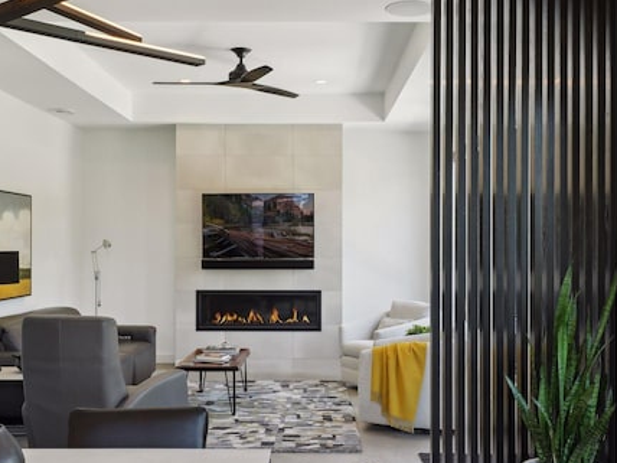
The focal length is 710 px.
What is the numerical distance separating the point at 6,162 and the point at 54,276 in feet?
4.86

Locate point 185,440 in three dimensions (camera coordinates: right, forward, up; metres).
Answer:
(-0.37, 2.10, -0.62)

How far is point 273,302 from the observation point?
746cm

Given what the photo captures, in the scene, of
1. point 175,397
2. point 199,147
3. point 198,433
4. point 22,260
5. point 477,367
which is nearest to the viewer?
point 198,433

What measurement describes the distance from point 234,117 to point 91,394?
421 cm

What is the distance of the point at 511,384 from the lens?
2.93m

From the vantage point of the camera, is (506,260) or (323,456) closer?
(506,260)

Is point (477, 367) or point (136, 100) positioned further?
point (136, 100)

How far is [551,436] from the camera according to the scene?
2.80 meters

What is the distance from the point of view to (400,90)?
604cm

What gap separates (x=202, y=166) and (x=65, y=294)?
6.39ft

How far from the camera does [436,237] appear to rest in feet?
10.8

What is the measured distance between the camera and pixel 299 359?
24.2 ft

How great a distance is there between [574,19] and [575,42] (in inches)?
4.1

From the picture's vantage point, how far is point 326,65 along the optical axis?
20.1 ft

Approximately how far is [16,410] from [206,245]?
3.03m

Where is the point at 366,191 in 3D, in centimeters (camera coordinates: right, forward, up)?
(64, 788, 44)

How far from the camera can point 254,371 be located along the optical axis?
7360mm

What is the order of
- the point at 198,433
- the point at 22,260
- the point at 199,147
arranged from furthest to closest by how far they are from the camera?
the point at 199,147
the point at 22,260
the point at 198,433

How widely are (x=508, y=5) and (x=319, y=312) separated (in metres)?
4.52

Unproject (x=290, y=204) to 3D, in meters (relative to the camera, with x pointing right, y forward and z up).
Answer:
(-0.19, 7.36, 0.28)

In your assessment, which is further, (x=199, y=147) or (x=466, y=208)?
(x=199, y=147)

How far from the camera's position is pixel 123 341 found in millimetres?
6380
